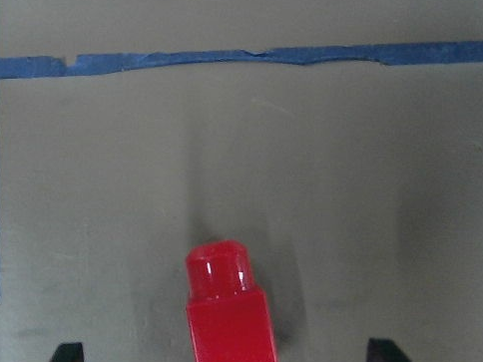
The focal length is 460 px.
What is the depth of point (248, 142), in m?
0.209
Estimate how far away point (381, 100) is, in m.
0.210
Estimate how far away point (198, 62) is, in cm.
21.1
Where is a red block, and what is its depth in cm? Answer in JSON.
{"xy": [228, 309], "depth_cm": 17.8}
